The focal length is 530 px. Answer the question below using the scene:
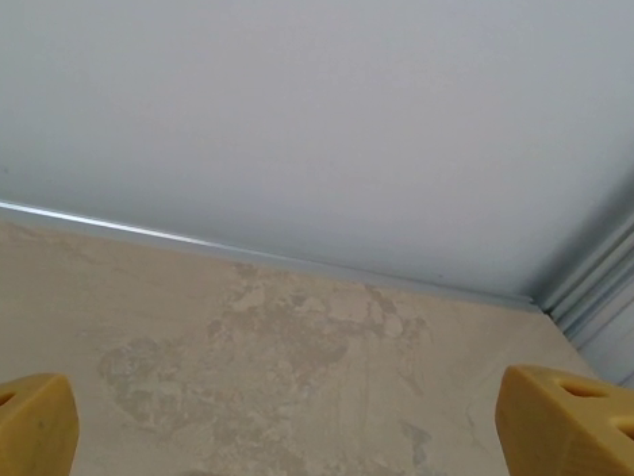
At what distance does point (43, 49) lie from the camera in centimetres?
46.1

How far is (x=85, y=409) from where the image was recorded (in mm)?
362

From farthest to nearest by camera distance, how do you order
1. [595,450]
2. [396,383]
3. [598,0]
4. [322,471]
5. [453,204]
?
1. [453,204]
2. [598,0]
3. [396,383]
4. [322,471]
5. [595,450]

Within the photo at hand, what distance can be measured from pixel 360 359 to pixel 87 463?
284 millimetres

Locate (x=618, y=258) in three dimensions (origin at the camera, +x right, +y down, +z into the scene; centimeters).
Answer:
(45.2, 3.0, 82.8)

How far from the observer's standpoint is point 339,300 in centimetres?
60.5

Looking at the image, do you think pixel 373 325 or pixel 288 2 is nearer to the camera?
pixel 288 2

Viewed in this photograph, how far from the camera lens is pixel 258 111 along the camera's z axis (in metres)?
0.568

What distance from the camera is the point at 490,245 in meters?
0.840

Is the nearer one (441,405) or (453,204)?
(441,405)

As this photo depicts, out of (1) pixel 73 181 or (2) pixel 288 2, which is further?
(1) pixel 73 181

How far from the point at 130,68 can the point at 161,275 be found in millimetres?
203

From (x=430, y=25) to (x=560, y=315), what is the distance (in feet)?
1.839

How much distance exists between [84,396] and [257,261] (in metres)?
0.264

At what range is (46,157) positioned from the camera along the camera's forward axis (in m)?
0.533

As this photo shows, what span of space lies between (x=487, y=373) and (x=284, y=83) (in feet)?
1.324

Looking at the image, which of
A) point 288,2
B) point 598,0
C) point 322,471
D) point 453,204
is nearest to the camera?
point 322,471

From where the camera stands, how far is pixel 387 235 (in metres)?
0.759

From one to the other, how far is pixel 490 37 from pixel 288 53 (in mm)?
231

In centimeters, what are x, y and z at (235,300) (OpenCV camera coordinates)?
(-8.0, 6.1, 52.0)

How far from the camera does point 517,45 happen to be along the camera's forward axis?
60.5 cm

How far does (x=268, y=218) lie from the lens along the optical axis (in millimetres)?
674

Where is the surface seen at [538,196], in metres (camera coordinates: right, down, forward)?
(0.323, -0.061, 0.795)
